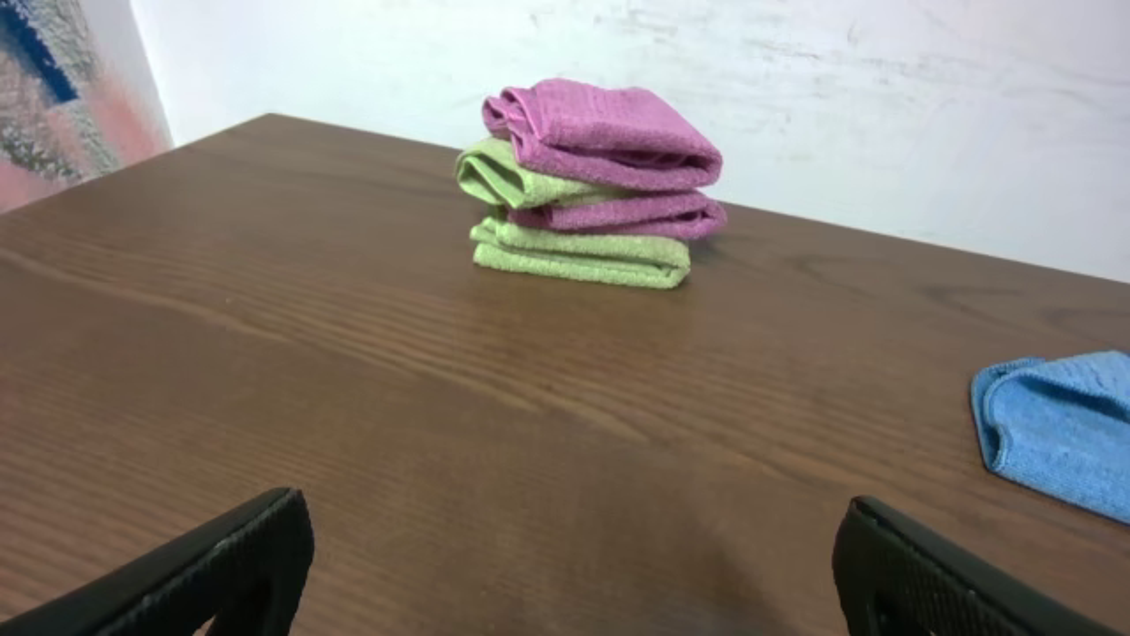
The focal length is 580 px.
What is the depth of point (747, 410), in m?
0.338
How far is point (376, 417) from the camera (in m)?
0.307
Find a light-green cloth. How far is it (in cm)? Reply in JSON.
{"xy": [641, 262], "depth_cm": 42.7}
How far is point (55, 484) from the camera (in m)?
0.258
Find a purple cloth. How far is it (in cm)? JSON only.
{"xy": [594, 135], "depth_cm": 36.7}
